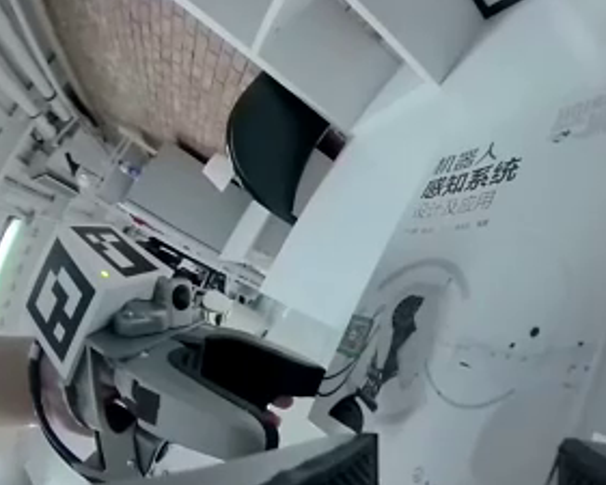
Q: the depth at the point at <583, 121>? In centimetres, please.
A: 14.5
Q: Report the depth value at the point at <563, 76>. In centimetres, please.
A: 19.2
Q: The point at <279, 225> closer than 60 cm to the lens?
A: no
Q: Range to the point at <412, 37>? In centimetres, please.
A: 41.5
Q: quick q: the point at <380, 311> under 12 cm from the cam?
A: no
Q: Of the point at <320, 406> and the point at <602, 248>, which is a longer way from the camera?
A: point at <320, 406>
